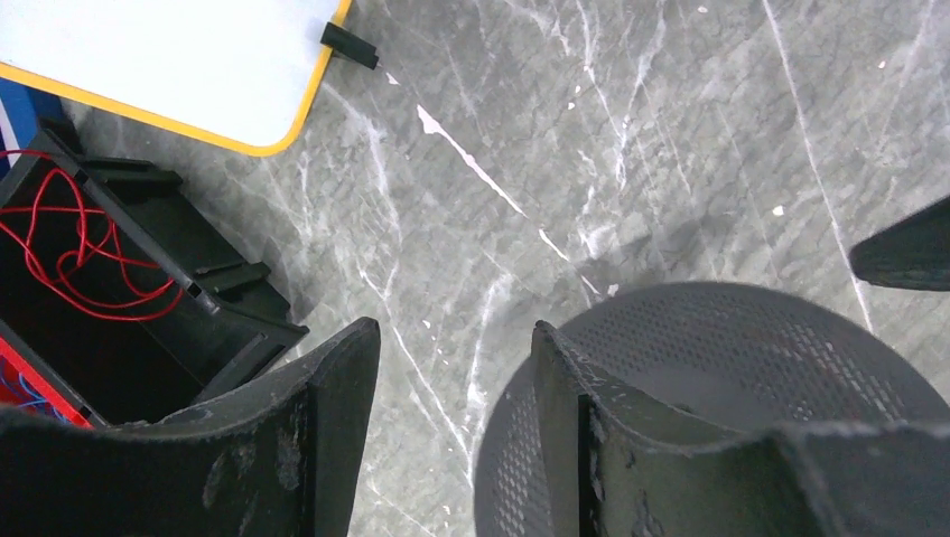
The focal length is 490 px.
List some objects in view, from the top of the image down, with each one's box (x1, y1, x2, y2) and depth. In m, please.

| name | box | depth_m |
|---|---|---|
| white board | [0, 0, 341, 148] | 0.268 |
| black plastic box | [0, 131, 307, 425] | 0.358 |

